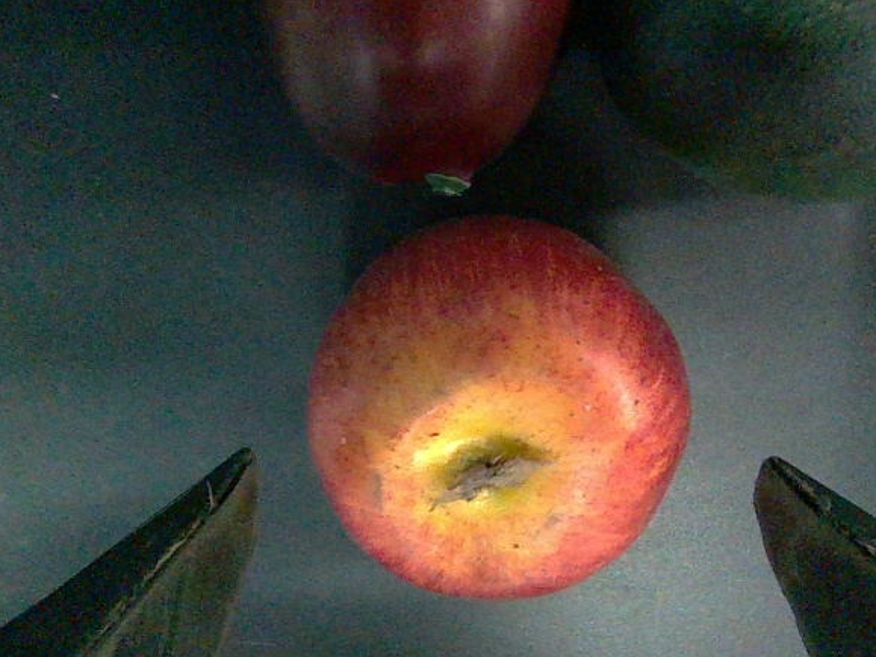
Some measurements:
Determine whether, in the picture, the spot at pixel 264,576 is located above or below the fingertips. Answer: In the picture, the spot at pixel 264,576 is below the fingertips.
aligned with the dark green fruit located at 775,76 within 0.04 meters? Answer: no
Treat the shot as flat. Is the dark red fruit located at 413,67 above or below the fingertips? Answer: The dark red fruit located at 413,67 appears above the fingertips in the shot.
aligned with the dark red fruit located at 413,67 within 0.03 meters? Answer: no
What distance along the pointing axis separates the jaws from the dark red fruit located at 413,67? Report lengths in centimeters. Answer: The dark red fruit located at 413,67 is 3.3 centimeters ahead.
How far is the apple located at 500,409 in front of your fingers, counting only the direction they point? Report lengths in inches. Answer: 0.2 inches forward.
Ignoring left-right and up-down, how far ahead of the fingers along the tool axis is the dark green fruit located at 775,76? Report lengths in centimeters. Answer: That'd be 2.6 centimeters.
